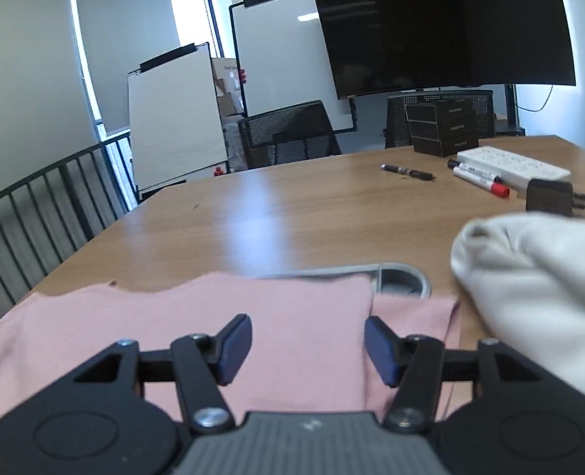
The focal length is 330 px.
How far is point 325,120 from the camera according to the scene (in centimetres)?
178.3

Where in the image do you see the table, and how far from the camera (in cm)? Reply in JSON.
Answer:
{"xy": [264, 210], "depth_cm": 64.7}

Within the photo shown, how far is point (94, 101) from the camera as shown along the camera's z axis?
1.991 meters

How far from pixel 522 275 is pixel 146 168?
2.327 meters

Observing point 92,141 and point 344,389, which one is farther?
point 92,141

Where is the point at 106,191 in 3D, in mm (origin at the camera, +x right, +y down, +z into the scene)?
(-1312, -325, 2049)

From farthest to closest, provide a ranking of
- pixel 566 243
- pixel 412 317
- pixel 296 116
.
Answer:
pixel 296 116 > pixel 412 317 > pixel 566 243

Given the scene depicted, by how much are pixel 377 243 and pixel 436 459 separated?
0.394 metres

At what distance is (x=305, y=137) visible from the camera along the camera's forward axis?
1.838m

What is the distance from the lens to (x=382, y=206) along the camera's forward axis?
52.9 centimetres

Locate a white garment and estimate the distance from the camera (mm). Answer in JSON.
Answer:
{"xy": [575, 299], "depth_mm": 148}

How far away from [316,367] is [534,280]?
0.177m

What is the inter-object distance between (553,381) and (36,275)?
2.071 metres

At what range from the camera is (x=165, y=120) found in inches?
80.53

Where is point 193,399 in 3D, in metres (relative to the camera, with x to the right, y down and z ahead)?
(-0.022, 0.035, 0.063)

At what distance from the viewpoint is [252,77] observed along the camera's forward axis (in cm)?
186.4

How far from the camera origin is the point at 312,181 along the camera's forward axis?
29.21 inches

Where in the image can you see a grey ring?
[402,279]

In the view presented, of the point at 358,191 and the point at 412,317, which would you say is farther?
the point at 358,191

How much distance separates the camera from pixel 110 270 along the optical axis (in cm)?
56.2
